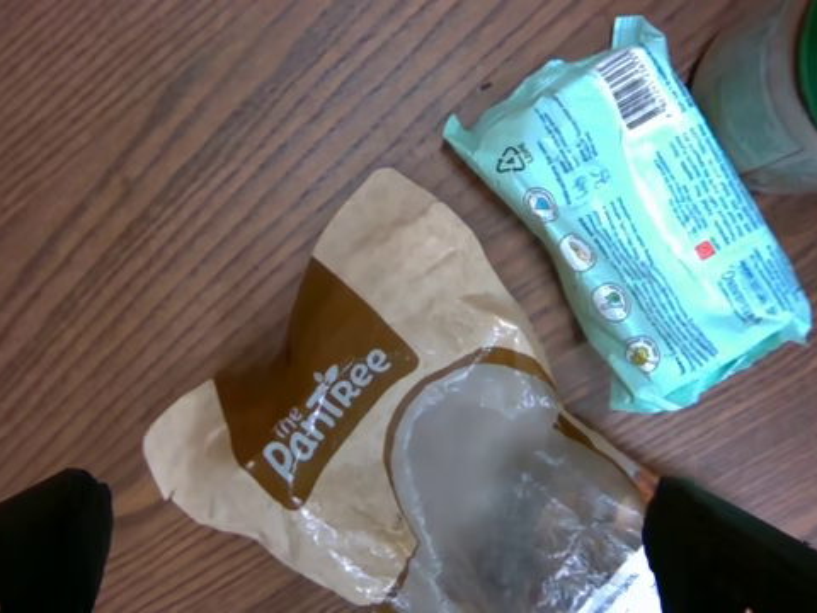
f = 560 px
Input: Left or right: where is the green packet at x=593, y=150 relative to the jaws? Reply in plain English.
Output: For alignment with the green packet at x=593, y=150, the direction of travel is right.
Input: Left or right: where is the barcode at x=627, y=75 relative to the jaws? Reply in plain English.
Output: For alignment with the barcode at x=627, y=75, the direction of travel is right.
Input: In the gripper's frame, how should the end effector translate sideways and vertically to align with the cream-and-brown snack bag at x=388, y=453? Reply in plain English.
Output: Aligning the claw with the cream-and-brown snack bag at x=388, y=453 in the gripper's own frame takes 1 cm right and 7 cm down.
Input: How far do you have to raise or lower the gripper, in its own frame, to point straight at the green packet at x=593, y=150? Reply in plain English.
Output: For the arm to point straight at the green packet at x=593, y=150, its up/down shift in the end effector's frame is 4 cm up.
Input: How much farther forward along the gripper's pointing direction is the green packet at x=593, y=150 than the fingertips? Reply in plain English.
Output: Measured along the approach axis, the fingertips are short of the green packet at x=593, y=150 by 11 cm.
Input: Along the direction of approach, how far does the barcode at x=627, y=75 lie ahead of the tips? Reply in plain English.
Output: The gripper's remaining advance to be level with the barcode at x=627, y=75 is 13 cm.
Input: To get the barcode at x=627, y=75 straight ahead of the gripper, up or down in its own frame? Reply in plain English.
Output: In the end effector's frame, the vertical direction toward the barcode at x=627, y=75 is up.
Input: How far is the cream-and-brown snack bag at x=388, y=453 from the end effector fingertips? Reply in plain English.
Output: The gap from the gripper tips to the cream-and-brown snack bag at x=388, y=453 is around 11 cm.
